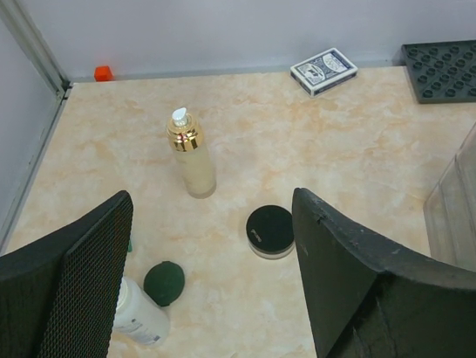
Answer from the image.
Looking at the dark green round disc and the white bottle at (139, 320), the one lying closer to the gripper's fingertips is the white bottle.
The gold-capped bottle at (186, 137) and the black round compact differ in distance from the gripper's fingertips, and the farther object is the black round compact.
